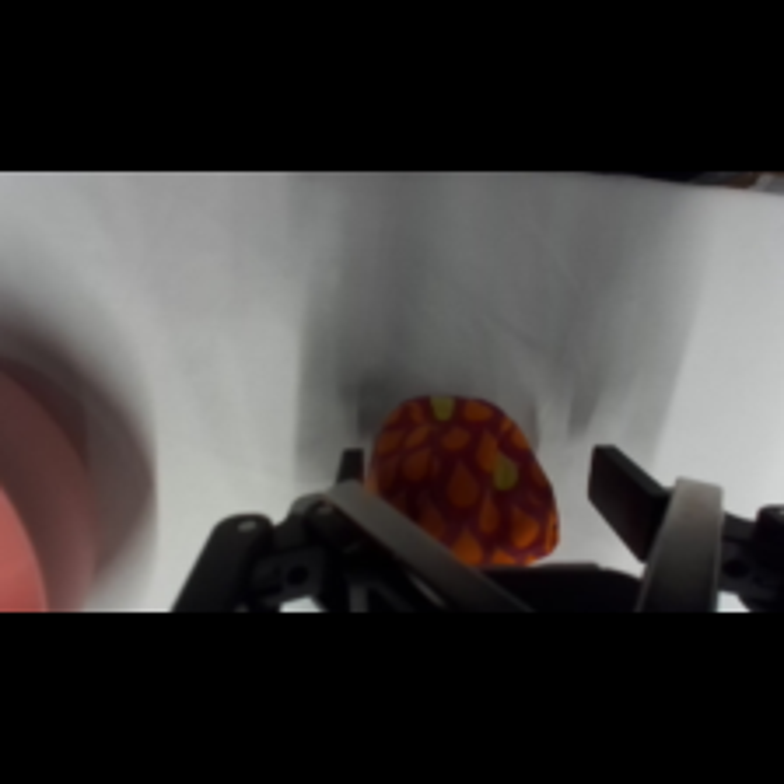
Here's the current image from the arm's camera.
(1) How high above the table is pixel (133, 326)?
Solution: Its height is 0.0 centimeters.
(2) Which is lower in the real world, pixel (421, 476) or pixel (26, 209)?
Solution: It's pixel (26, 209).
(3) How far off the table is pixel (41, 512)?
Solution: Its height is 5.0 centimeters.
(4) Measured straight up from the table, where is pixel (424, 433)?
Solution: It's 3.2 centimeters up.
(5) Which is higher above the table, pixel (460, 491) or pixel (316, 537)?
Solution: Pixel (316, 537) is higher.
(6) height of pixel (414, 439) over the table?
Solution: Its height is 3.4 centimeters.
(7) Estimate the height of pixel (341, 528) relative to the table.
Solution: Its height is 7.7 centimeters.
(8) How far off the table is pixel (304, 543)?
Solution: Its height is 7.5 centimeters.
